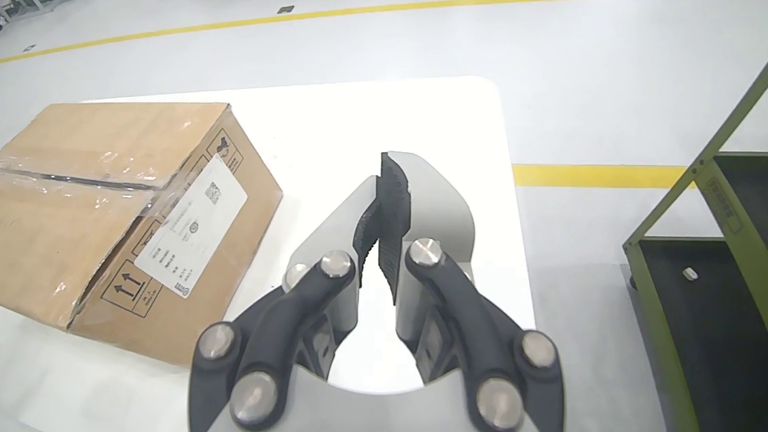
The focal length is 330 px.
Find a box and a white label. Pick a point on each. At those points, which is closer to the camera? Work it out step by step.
Box: pixel (117, 223), depth ~ 26.6 cm
White label: pixel (180, 248), depth ~ 30.7 cm
Comparison: 26.6 < 30.7
Closer to the camera: box
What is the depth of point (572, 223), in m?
1.018
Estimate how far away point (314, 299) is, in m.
0.076
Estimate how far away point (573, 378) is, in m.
0.764
